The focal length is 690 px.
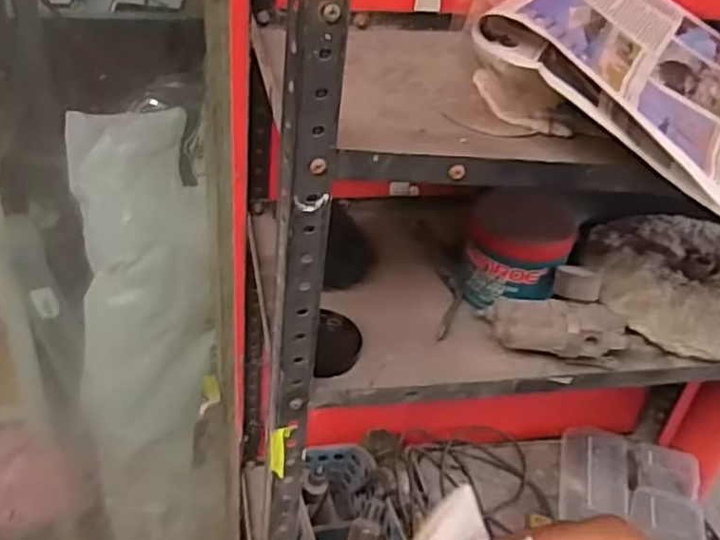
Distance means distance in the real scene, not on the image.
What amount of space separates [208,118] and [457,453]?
2.293 ft

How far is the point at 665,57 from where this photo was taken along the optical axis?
0.597 meters

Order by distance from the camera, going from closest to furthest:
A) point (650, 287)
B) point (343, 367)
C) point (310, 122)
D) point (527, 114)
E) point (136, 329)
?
point (310, 122) → point (527, 114) → point (343, 367) → point (650, 287) → point (136, 329)

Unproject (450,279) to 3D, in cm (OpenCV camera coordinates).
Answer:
(9.4, 0.9, 75.8)

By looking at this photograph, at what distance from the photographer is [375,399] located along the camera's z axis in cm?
60.4

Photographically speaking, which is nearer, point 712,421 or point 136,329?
point 136,329

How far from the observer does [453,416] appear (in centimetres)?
117.1

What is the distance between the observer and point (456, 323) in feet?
2.310

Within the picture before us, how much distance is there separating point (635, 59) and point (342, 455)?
69.9cm

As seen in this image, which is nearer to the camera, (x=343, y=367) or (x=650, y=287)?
(x=343, y=367)

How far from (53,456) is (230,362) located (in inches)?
15.97

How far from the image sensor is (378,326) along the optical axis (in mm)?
693

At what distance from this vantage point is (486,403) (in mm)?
1182

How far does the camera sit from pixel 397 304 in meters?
0.724

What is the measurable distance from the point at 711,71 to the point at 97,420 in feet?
3.168

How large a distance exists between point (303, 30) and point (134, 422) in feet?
2.870

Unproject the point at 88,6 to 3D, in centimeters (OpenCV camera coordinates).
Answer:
(-96.3, -93.4, 231.2)

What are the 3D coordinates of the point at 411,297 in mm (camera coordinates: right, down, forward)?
(50, 27, 736)

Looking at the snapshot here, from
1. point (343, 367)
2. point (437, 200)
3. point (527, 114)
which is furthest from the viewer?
point (437, 200)

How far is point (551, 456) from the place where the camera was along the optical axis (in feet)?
3.872

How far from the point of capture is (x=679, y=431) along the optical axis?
1221 millimetres

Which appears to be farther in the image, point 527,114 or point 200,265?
point 200,265

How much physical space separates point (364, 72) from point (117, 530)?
99.7 centimetres
